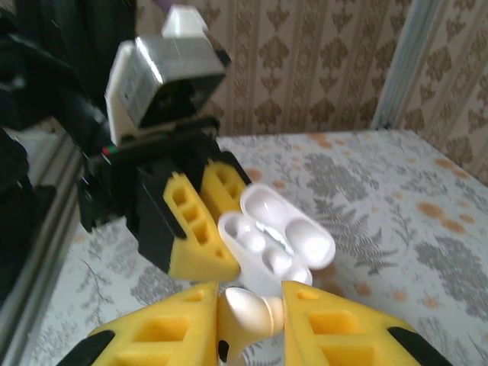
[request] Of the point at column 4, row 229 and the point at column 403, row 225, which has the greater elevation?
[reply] The point at column 4, row 229
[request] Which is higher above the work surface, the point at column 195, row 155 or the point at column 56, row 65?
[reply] The point at column 56, row 65
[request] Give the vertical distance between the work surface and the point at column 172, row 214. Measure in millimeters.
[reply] 206 mm
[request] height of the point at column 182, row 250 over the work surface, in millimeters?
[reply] 193 mm
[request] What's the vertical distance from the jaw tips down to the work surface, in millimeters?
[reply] 229 mm
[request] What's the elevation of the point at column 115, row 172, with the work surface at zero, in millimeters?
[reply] 218 mm
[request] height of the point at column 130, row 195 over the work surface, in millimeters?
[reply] 196 mm
